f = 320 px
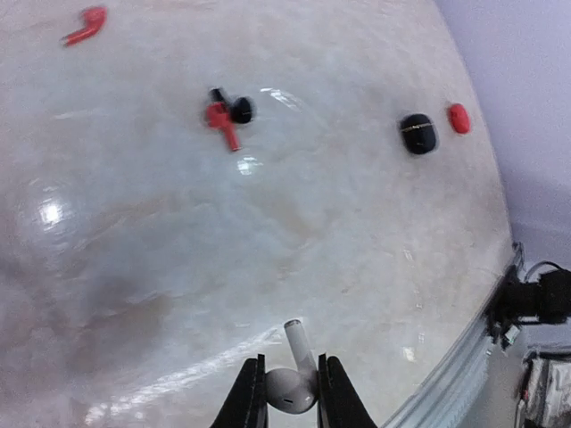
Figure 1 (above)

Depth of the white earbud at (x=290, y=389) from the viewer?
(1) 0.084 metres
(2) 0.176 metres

1

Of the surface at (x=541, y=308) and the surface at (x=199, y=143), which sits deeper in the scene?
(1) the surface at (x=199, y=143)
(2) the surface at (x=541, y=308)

2

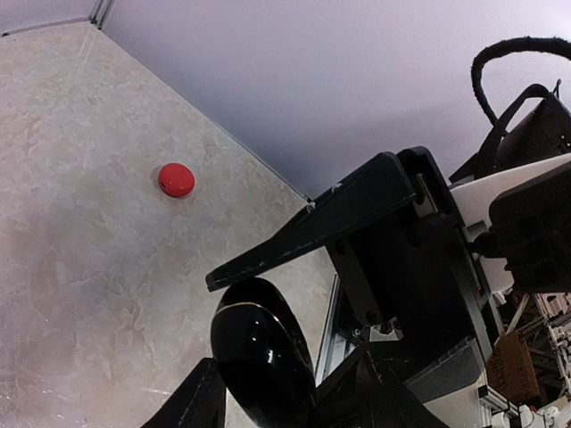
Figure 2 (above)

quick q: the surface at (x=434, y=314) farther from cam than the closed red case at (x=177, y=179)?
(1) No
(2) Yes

1

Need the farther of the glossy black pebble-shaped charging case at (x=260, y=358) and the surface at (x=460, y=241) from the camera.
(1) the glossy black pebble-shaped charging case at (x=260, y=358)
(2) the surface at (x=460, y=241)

2

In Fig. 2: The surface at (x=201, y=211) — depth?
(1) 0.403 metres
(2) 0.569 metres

1

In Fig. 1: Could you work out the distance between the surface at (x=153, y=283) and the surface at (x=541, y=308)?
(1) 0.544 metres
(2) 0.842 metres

1

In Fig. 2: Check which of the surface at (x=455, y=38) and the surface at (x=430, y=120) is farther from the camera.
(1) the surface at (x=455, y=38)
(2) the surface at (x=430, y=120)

2

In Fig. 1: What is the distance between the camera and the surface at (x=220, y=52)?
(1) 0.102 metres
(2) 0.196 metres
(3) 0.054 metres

2

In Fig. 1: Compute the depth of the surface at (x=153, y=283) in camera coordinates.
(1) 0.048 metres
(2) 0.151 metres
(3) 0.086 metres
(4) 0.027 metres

2

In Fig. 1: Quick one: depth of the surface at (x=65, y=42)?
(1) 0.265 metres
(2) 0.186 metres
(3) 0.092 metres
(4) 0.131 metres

4

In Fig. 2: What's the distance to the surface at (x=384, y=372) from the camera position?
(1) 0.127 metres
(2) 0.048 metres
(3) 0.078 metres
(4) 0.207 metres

3

